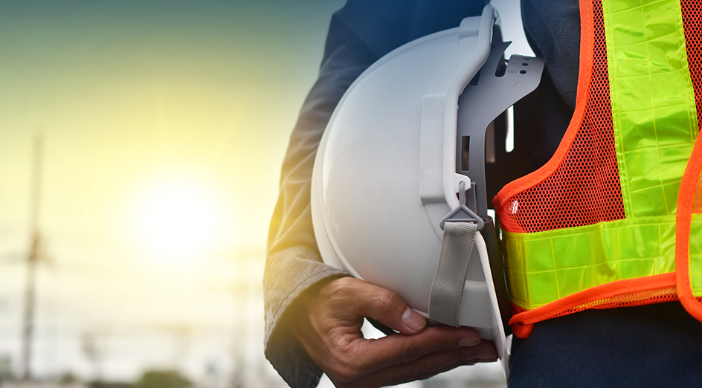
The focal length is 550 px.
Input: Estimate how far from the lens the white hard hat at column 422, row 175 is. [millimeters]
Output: 412 mm.
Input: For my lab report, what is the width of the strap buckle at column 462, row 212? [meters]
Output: 0.035 m.
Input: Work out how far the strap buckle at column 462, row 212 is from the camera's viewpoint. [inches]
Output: 15.4 in.
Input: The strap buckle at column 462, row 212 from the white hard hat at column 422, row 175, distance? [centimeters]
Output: 4.3 cm.
